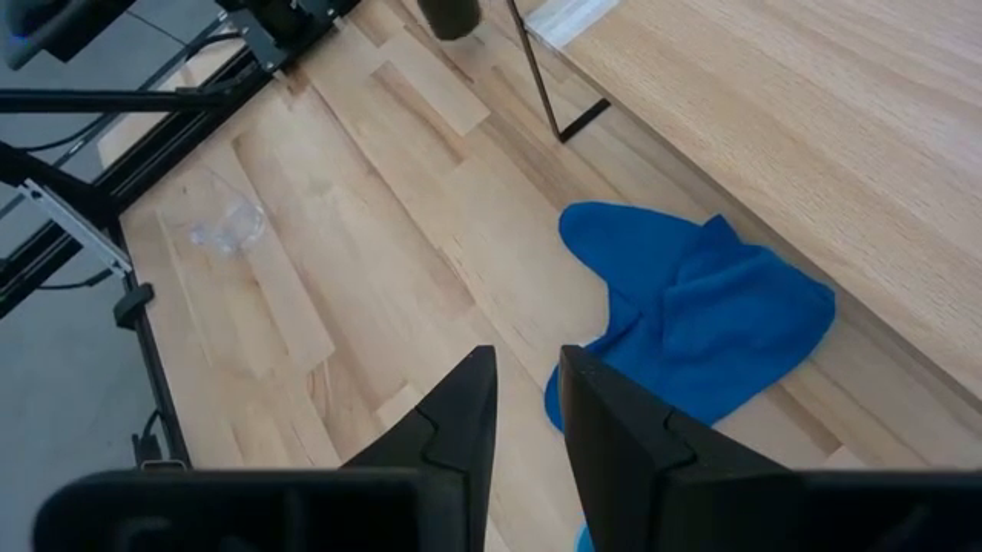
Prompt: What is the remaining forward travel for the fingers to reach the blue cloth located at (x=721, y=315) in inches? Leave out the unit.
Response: 9

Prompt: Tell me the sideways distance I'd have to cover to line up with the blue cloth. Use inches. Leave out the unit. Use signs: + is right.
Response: 6

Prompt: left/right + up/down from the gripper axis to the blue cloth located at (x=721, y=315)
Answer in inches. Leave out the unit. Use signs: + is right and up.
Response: [6, -4]

